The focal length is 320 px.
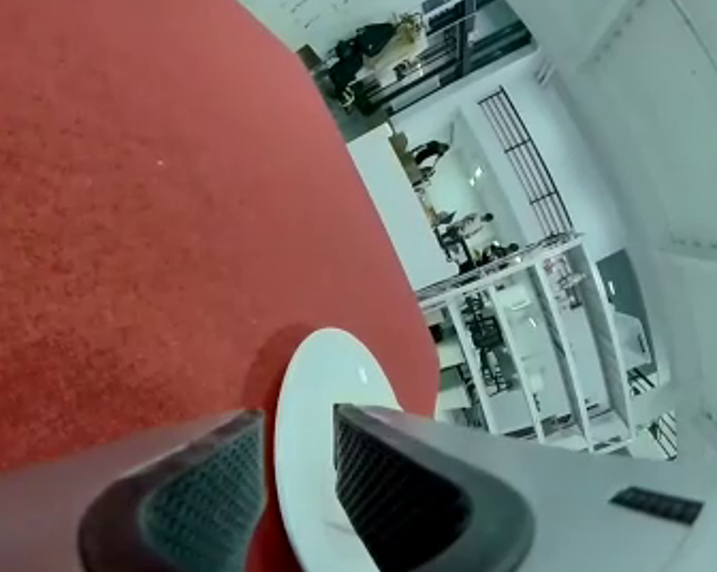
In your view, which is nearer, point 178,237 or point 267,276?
point 178,237

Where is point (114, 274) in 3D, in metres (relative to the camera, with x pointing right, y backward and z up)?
(-0.067, -0.074, 0.002)

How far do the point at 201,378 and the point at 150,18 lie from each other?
0.618 ft

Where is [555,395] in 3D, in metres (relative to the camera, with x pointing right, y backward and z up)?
(1.429, -2.229, -0.789)

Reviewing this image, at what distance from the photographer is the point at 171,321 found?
0.291 feet

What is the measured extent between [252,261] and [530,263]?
209.0cm

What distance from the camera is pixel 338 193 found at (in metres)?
0.295

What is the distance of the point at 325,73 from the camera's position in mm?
2720

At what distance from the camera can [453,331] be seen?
2.242m

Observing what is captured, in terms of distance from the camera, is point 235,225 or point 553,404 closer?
point 235,225

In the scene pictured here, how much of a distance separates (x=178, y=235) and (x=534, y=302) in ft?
7.419

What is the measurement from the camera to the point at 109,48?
8.9 cm

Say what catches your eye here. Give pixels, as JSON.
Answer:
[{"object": "plate", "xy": [329, 457]}]

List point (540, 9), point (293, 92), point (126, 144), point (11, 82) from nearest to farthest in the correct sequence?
point (11, 82)
point (126, 144)
point (293, 92)
point (540, 9)

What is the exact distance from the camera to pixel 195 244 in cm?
10.8

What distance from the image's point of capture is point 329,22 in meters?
2.015

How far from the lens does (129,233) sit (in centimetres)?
8.2

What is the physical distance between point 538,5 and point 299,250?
3.015 meters
